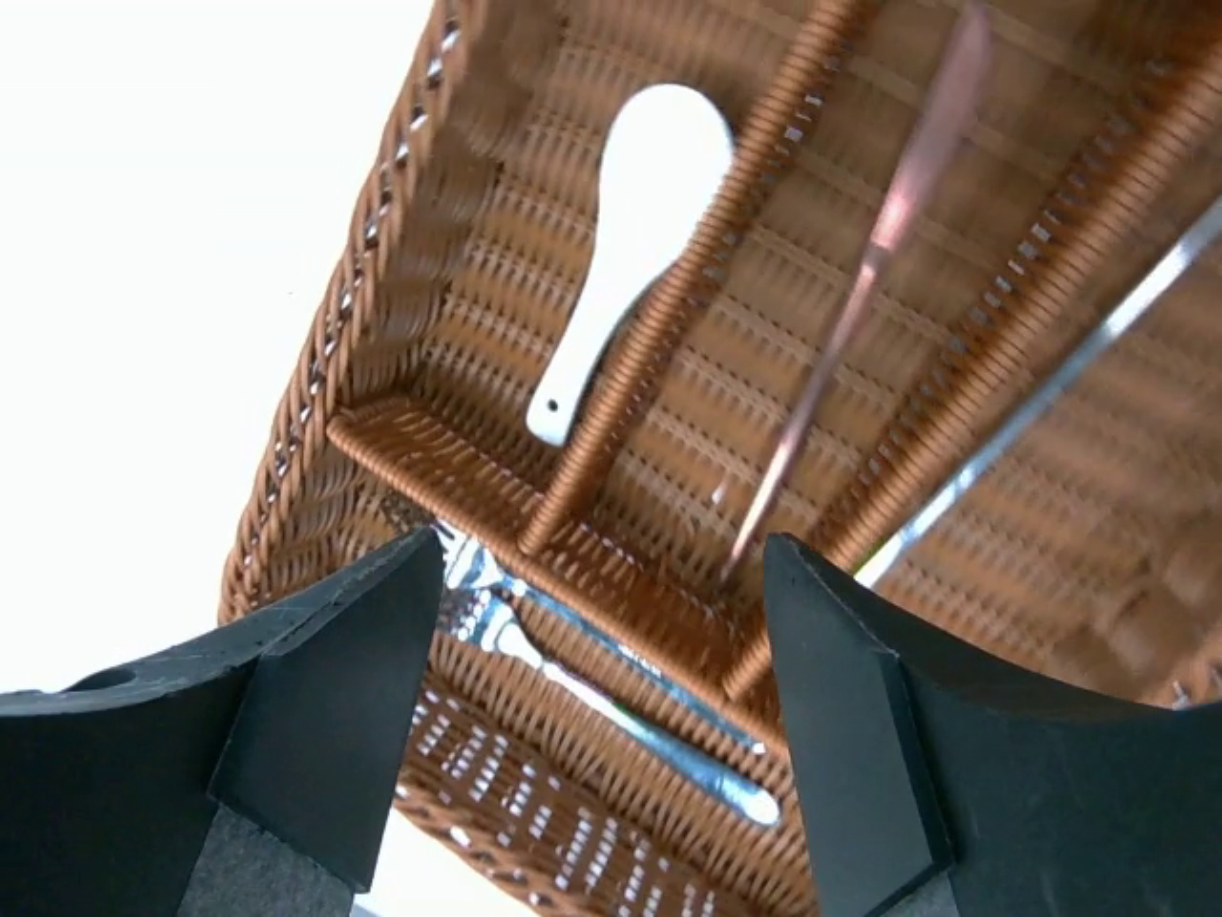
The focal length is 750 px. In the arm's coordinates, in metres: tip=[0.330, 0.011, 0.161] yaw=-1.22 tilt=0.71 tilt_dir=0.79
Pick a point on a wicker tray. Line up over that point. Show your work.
Wicker tray: at (1075, 562)
Spot straight below the gripper: (743, 419)
Error right in the picture ≈ 0.115 m
Error up in the picture ≈ -0.043 m
Picture right, in the arm's axes = (cos(yaw), sin(yaw)) = (cos(-1.22), sin(-1.22)) = (0.344, -0.939)
Picture up, in the arm's axes = (-sin(yaw), cos(yaw)) = (0.939, 0.344)
Move = error right × picture right + error up × picture up = 0.115 × (0.344, -0.939) + (-0.043) × (0.939, 0.344) = (-0.001, -0.123) m
Goal = tip + move = (0.330, 0.011) + (-0.001, -0.123) = (0.329, -0.112) m
Length of the move = √((-0.001)² + (-0.123)²) = 0.123 m
Already lined up (within 0.02 m)? 0.123 ≥ 0.02, so no
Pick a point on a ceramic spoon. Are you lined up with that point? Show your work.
Ceramic spoon: at (669, 151)
Spot straight below the gripper: (743, 419)
Error right in the picture ≈ -0.021 m
Error up in the picture ≈ 0.090 m
Picture right, in the arm's axes = (cos(yaw), sin(yaw)) = (cos(-1.22), sin(-1.22)) = (0.344, -0.939)
Picture up, in the arm's axes = (-sin(yaw), cos(yaw)) = (0.939, 0.344)
Move = error right × picture right + error up × picture up = -0.021 × (0.344, -0.939) + 0.090 × (0.939, 0.344) = (0.077, 0.051) m
Goal = tip + move = (0.330, 0.011) + (0.077, 0.051) = (0.407, 0.062) m
Length of the move = √(0.077² + 0.051²) = 0.092 m
Lined up (within 0.02 m)? 0.092 ≥ 0.02, so no
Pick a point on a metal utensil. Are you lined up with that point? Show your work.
Metal utensil: at (482, 621)
Spot straight below the gripper: (743, 419)
Error right in the picture ≈ -0.108 m
Error up in the picture ≈ -0.095 m
Picture right, in the arm's axes = (cos(yaw), sin(yaw)) = (cos(-1.22), sin(-1.22)) = (0.344, -0.939)
Picture up, in the arm's axes = (-sin(yaw), cos(yaw)) = (0.939, 0.344)
Move = error right × picture right + error up × picture up = -0.108 × (0.344, -0.939) + (-0.095) × (0.939, 0.344) = (-0.126, 0.069) m
Goal = tip + move = (0.330, 0.011) + (-0.126, 0.069) = (0.204, 0.080) m
Length of the move = √((-0.126)² + 0.069²) = 0.144 m
Lined up (within 0.02 m)? 0.144 ≥ 0.02, so no
